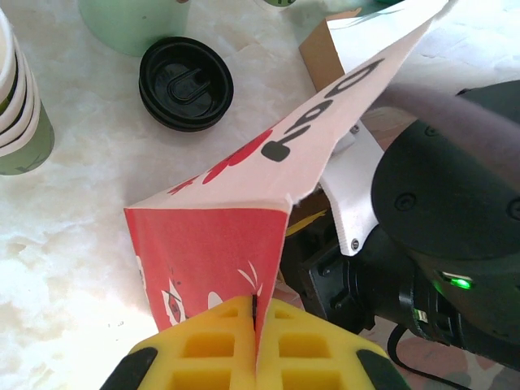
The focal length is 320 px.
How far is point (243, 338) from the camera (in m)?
0.068
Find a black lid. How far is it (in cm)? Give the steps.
Position in the image: (184, 79)
Edge pixels: (142, 63), (228, 106)
Apparent size = sqrt((228 - 142)^2 + (106 - 63)^2) = 96 px
Physical size ≈ 8.8 cm
Distance from the camera = focal length * physical size / apparent size = 320 * 8.8 / 96 = 29.3 cm
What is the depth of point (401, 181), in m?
0.099
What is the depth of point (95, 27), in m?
0.297
